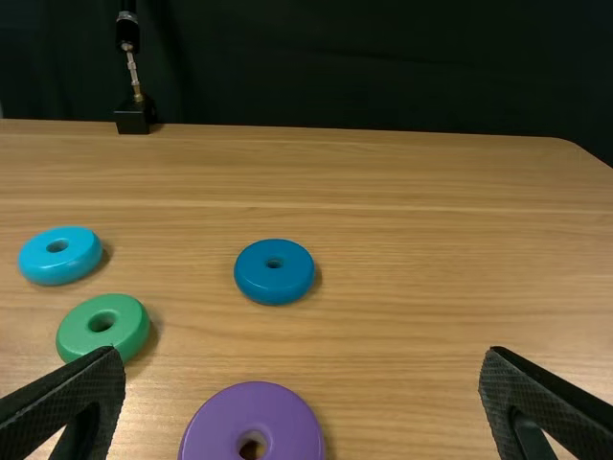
Tell me the distance from the viewpoint to point (x=418, y=170).
497 millimeters
distance camera point (x=250, y=266)
305 millimeters
I need to know which of point (x=362, y=359) and point (x=142, y=212) is farther from the camera.
Point (x=142, y=212)
